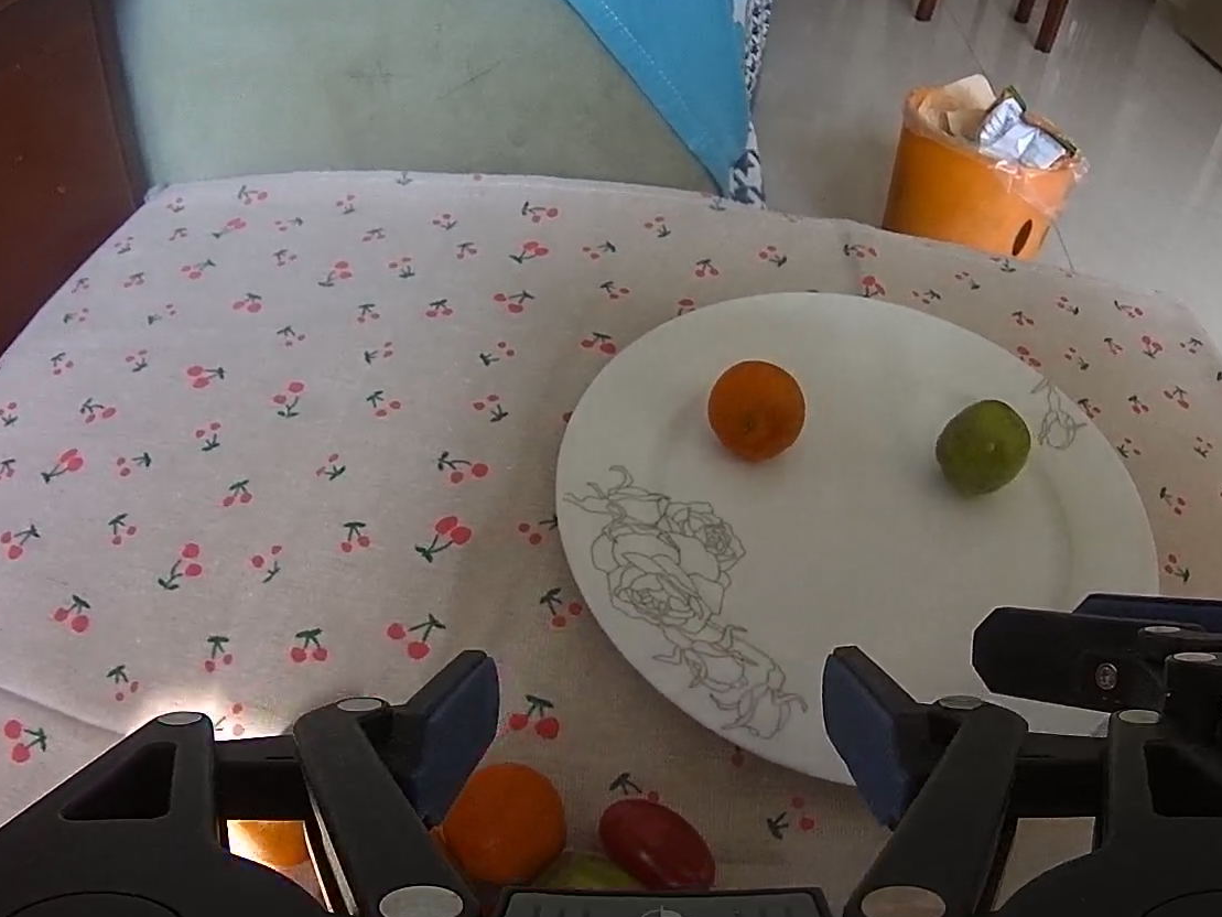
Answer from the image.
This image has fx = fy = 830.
What's the round orange fruit at (758, 399)'s width? Tell me briefly.
=> 32 mm
Distance of the orange bin at (948, 191) from the lens? Answer in a sentence.
=> Its depth is about 731 mm.
